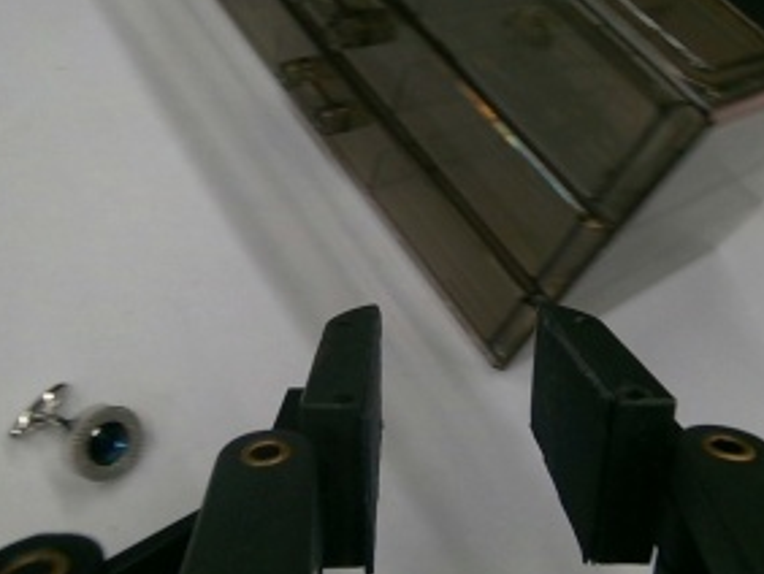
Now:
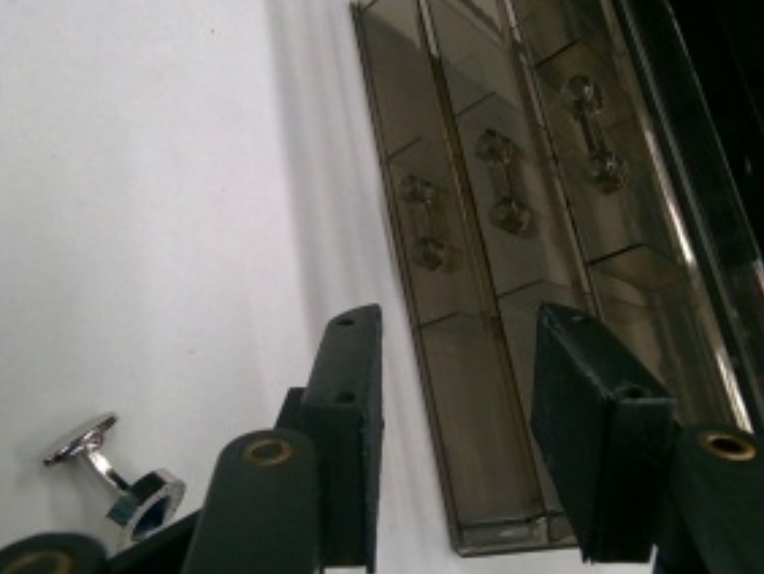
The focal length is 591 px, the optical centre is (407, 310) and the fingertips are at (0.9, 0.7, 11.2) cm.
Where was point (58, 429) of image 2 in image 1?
[16, 400]
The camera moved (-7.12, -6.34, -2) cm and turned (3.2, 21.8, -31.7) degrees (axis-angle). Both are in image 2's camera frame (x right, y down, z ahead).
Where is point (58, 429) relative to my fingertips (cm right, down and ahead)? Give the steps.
In image 1: (16, 400)
Lens distortion: small
With the camera's turn undone = (16, 400) rotated by (-3.2, -21.8, 31.7) degrees = (-426, 80)
Disparity in x = -426 - 58 = -484 px
Pixels from centre = -426 - 407 = -833 px
Depth = (focal length * move right - pixels from centre * move ahead) / disparity = (591 * (-7.12) - (-833) * (-2)) / (-484) = (-4207.92 - 1666) / (-484) = -5873.92 / (-484) = 12.1 cm
Right of the camera = (x - centre x) * depth / focal length = (58 - 407) * 12.1 / 591 = -7.1 cm
Down from the camera = (y - centre y) * depth / focal length = (429 - 310) * 12.1 / 591 = 2.4 cm
Offset = (right, down, depth) - fingertips = (-7.1, 2.4, 12.1) - (0.9, 0.7, 11.2) = (-8.0, 1.7, 0.9) cm
Between the fingers? no
